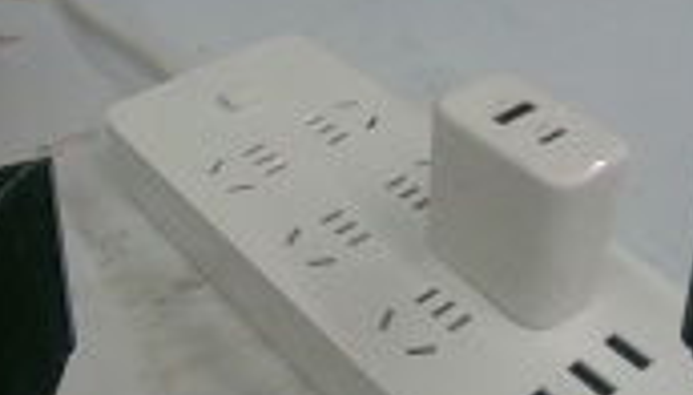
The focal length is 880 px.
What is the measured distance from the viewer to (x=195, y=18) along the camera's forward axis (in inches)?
16.45

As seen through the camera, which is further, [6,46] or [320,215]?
[6,46]

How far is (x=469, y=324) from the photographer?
0.762 ft

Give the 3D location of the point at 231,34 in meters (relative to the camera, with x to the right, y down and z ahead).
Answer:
(-0.053, -0.074, 0.405)

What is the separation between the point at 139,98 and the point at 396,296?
0.130 m

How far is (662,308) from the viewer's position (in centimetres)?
23.5

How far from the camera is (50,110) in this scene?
0.360 metres

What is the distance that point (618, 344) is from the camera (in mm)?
226

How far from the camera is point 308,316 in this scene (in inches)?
9.28

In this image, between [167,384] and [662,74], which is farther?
[662,74]

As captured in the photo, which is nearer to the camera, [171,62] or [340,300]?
[340,300]

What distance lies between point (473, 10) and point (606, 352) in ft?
0.761

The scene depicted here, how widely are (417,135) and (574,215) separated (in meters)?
0.096

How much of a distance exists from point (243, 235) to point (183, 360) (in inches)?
1.66

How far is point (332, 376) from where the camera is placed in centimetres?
23.7

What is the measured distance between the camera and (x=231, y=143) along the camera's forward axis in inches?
11.56

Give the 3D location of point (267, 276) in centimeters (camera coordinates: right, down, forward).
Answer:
(-2.2, 2.2, 24.7)

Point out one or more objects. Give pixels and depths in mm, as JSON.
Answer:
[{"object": "charger", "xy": [525, 199], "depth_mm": 209}]
